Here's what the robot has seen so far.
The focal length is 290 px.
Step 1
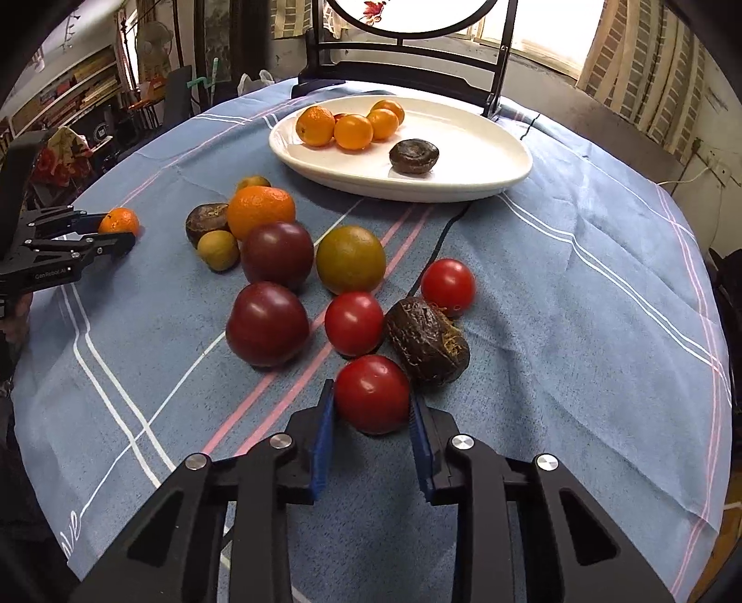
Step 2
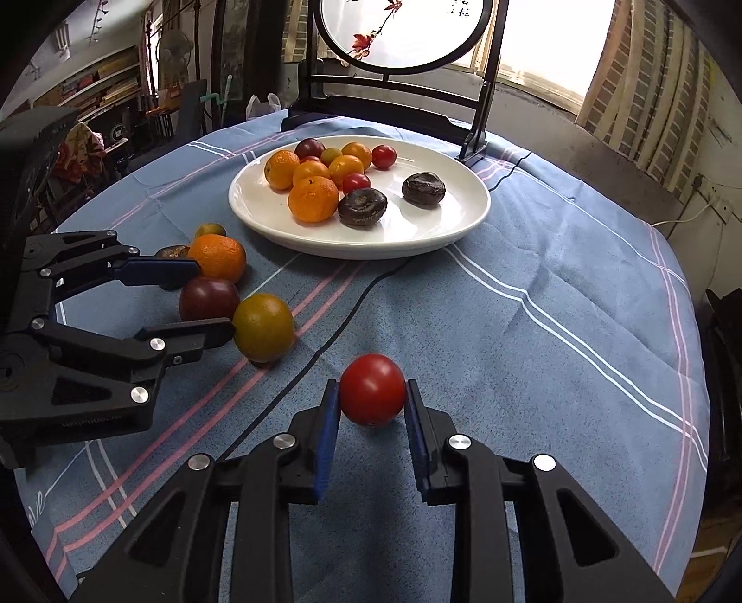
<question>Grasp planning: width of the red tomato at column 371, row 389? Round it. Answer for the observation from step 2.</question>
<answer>3 cm</answer>
